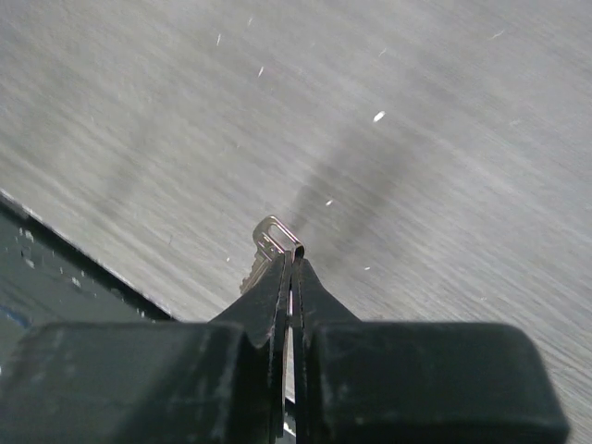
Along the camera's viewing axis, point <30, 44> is 24 centimeters out.
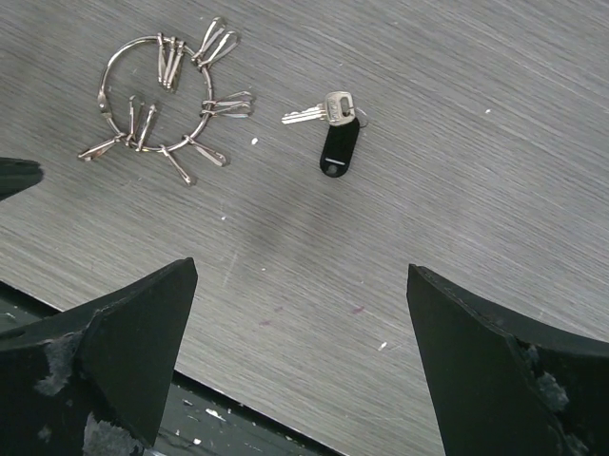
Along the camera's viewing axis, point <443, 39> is 27 centimeters out.
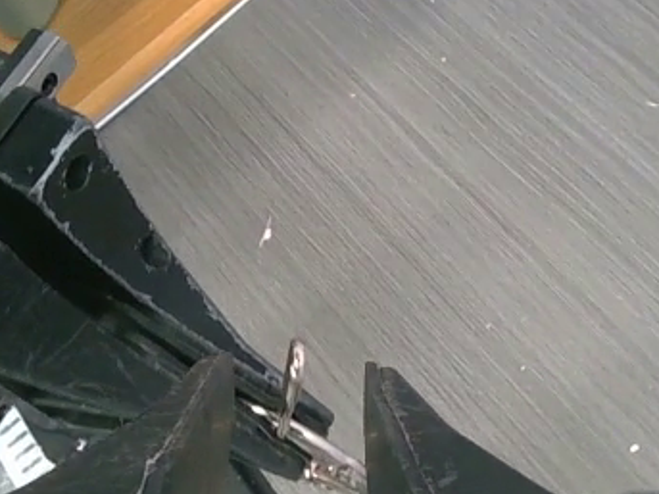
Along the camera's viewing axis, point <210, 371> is 13 centimeters out.
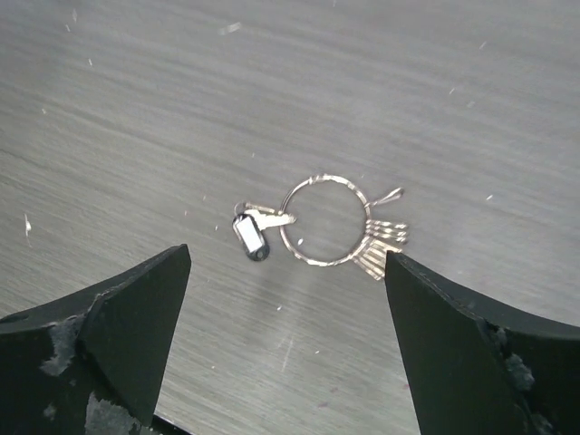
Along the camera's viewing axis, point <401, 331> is 13 centimeters out.
